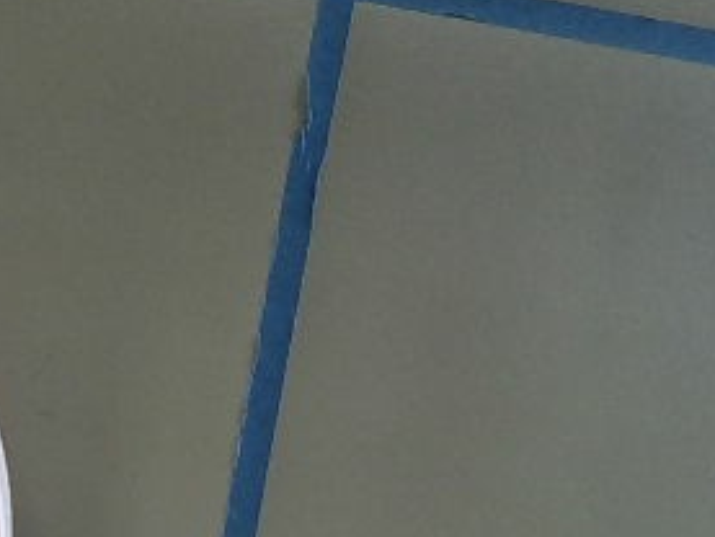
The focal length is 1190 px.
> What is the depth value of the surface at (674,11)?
358 mm
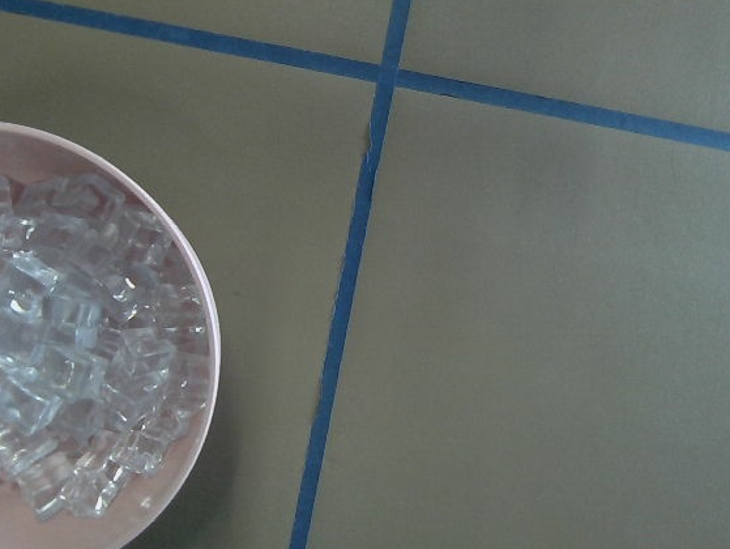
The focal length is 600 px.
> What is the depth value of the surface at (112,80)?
348 mm
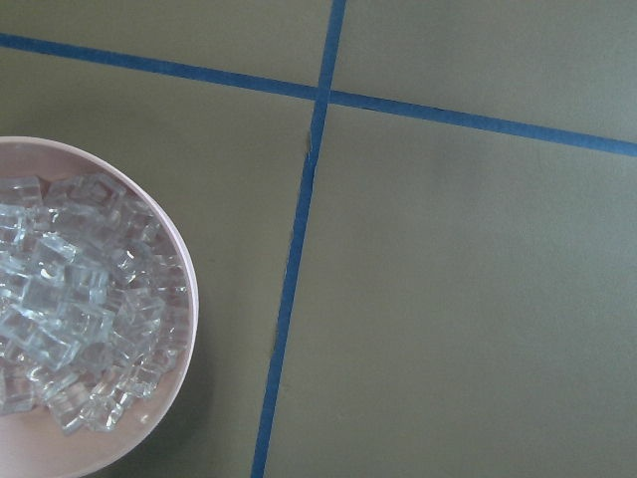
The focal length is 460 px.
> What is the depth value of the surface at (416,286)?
360 mm
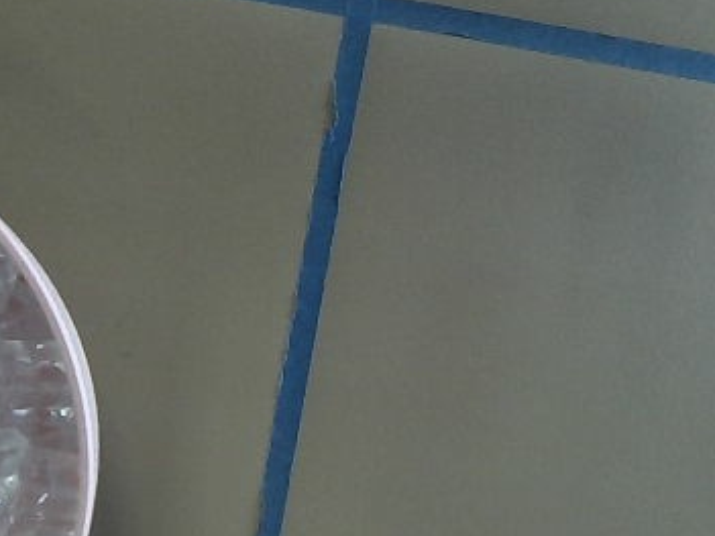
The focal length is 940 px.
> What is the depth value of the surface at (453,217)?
349 mm
